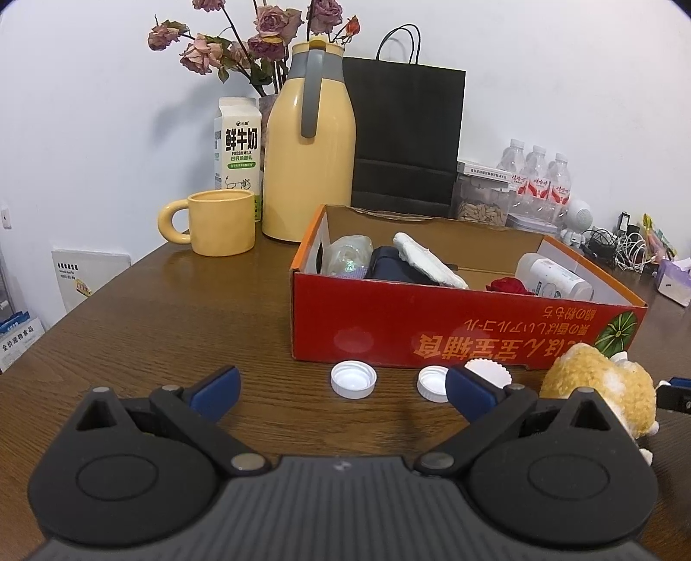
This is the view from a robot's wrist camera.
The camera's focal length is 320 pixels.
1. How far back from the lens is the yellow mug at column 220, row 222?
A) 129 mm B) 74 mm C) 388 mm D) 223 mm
C)
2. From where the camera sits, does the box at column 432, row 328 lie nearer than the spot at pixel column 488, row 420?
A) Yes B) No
B)
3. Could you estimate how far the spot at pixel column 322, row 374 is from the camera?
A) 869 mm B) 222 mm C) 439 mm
B)
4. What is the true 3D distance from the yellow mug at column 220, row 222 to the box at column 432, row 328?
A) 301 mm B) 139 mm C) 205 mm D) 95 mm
A)
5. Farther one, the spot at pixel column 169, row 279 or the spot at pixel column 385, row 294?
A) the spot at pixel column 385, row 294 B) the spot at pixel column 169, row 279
B)
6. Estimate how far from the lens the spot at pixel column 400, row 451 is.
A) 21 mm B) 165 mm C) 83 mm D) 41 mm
B)
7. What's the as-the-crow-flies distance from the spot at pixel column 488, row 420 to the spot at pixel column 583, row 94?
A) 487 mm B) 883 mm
B)
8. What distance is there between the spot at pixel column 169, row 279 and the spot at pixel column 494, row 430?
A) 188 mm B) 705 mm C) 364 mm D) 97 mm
C)
